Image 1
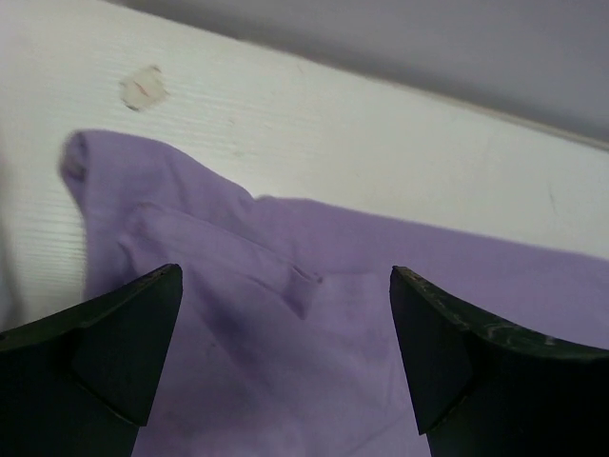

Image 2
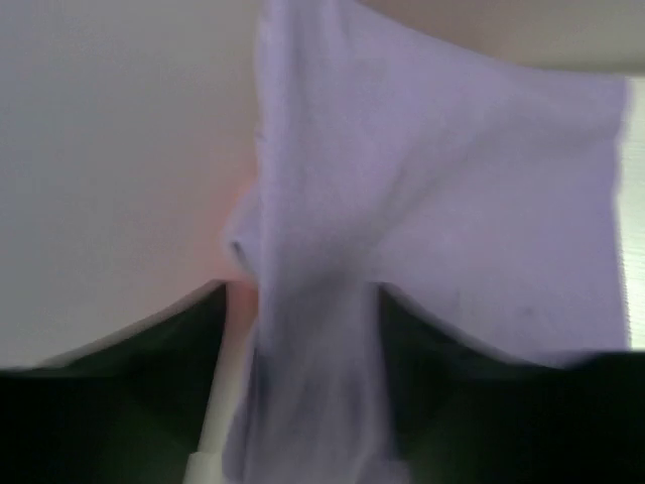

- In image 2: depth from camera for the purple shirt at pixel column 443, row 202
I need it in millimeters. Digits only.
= 227
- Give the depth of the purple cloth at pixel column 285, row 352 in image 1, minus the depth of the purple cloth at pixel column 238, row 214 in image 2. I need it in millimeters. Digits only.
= -95
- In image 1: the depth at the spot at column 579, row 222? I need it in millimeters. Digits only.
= 380
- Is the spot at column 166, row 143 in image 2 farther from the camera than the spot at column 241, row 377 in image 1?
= yep
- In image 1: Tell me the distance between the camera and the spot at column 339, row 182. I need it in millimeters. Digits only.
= 277
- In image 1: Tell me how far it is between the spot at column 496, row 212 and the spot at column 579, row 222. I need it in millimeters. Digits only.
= 119
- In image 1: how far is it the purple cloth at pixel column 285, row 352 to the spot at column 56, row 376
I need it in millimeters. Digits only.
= 182
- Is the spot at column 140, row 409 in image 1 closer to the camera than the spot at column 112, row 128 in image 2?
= yep
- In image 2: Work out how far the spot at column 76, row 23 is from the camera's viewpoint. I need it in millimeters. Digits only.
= 237
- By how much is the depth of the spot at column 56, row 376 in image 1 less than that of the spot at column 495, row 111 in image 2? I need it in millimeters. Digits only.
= 162
